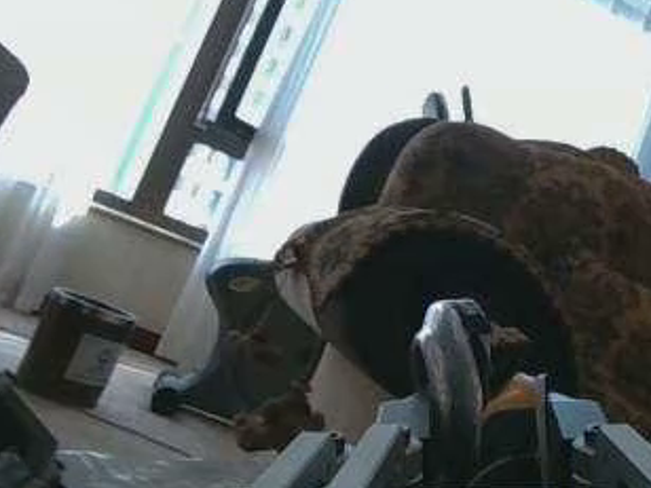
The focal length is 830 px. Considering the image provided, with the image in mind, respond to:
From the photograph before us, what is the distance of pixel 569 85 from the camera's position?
3.589m

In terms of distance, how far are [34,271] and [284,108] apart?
1181mm

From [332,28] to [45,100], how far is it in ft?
3.857

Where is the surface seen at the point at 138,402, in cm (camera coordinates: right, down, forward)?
(-55.2, 47.8, 261.6)

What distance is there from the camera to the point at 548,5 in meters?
3.565

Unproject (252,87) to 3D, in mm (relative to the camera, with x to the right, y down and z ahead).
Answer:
(-287, -647, 3482)

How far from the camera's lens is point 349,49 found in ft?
11.408

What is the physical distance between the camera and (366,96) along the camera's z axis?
3.486 meters

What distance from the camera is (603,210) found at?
5.219 ft

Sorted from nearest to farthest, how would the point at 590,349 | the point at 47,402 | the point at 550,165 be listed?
the point at 590,349
the point at 550,165
the point at 47,402

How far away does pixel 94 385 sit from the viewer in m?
2.305

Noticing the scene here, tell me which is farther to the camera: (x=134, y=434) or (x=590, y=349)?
(x=134, y=434)

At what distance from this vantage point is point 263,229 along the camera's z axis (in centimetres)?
345.4

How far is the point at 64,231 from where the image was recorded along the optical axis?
349.2 cm

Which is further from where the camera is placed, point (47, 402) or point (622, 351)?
point (47, 402)

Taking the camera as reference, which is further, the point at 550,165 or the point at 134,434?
the point at 134,434

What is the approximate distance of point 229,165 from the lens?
3526 millimetres

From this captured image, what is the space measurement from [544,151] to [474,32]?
2.049 meters

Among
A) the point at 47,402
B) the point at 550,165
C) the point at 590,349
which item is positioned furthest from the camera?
the point at 47,402

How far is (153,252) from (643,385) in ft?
8.134

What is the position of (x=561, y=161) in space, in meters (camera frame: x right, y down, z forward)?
(0.474, -0.166, 1.617)

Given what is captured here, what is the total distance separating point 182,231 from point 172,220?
6.0 cm

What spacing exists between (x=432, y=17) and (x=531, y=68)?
0.492 m
